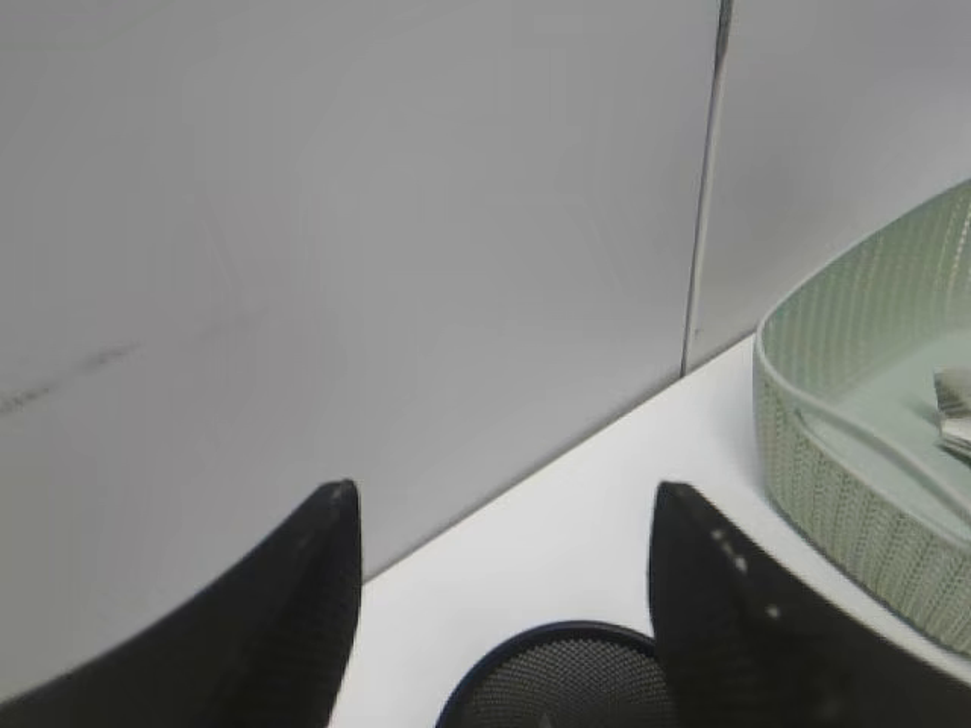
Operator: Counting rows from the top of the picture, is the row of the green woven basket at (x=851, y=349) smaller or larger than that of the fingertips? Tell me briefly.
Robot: The row number is smaller for the green woven basket at (x=851, y=349).
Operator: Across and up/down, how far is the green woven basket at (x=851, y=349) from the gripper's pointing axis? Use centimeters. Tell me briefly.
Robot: It's 18.1 centimeters to the right and 6.6 centimeters down.
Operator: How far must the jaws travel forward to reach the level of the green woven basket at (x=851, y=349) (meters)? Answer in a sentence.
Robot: Along the gripper's pointing direction, the green woven basket at (x=851, y=349) lies ahead of the fingertips by 0.256 meters.
